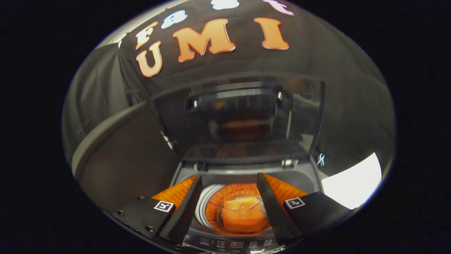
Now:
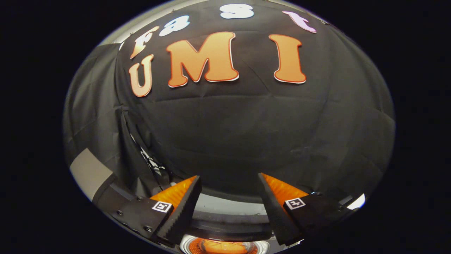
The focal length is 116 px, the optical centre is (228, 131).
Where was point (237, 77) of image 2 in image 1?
[234, 47]
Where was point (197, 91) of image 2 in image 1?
[203, 61]
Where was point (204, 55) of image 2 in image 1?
[205, 36]
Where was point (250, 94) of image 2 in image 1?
[246, 58]
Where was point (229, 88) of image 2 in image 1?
[229, 55]
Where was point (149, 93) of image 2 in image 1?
[160, 71]
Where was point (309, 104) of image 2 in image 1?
[296, 64]
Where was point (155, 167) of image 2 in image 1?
[168, 142]
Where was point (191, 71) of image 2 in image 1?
[197, 48]
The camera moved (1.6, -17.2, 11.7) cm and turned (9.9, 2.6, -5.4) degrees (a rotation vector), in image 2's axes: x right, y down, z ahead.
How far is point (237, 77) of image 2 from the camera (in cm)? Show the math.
Same point in image 1: (234, 47)
Lens distortion: too large to triangulate
Depth by eye ≈ 45.8 cm
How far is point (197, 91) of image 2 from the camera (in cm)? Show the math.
Same point in image 1: (203, 61)
Lens distortion: too large to triangulate
Depth by eye ≈ 53.0 cm
